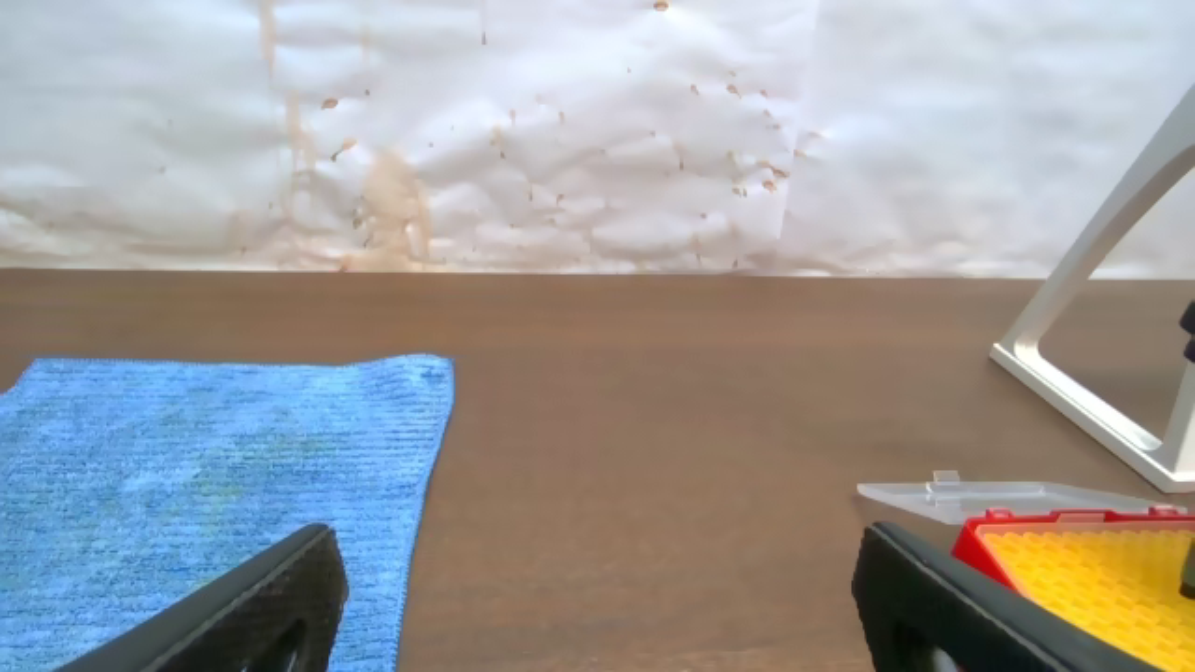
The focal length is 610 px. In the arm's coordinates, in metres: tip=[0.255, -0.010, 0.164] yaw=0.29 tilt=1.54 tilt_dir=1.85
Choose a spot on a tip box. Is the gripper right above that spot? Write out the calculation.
Tip box: pixel (1095, 572)
Spot straight below the gripper: below the picture
Offset right in the picture ≈ 0.202 m
Offset up in the picture ≈ 0.109 m
Picture right, in the arm's axes = (cos(yaw), sin(yaw)) = (cos(0.29), sin(0.29)) = (0.958, 0.286)
Picture up, in the arm's axes = (-sin(yaw), cos(yaw)) = (-0.286, 0.958)
Move = offset right * picture right + offset up * picture up = 0.202 * (0.958, 0.286) + 0.109 * (-0.286, 0.958) = (0.162, 0.162) m
Goal = tip + move = (0.255, -0.010) + (0.162, 0.162) = (0.417, 0.152) m
Length of the move = sqrt(0.162^2 + 0.162^2) = 0.229 m
Lined up (within 0.02 m)? 0.229 >= 0.02, so no
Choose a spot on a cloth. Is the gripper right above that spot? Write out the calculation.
Cloth: pixel (204, 484)
Spot straight below the gripper: below the picture
Offset right in the picture ≈ -0.216 m
Offset up in the picture ≈ 0.176 m
Picture right, in the arm's axes = (cos(yaw), sin(yaw)) = (cos(0.29), sin(0.29)) = (0.958, 0.286)
Picture up, in the arm's axes = (-sin(yaw), cos(yaw)) = (-0.286, 0.958)
Move = offset right * picture right + offset up * picture up = -0.216 * (0.958, 0.286) + 0.176 * (-0.286, 0.958) = (-0.257, 0.107) m
Goal = tip + move = (0.255, -0.010) + (-0.257, 0.107) = (-0.002, 0.097) m
Length of the move = sqrt((-0.257)^2 + 0.107^2) = 0.278 m
Lined up (within 0.02 m)? 0.278 >= 0.02, so no
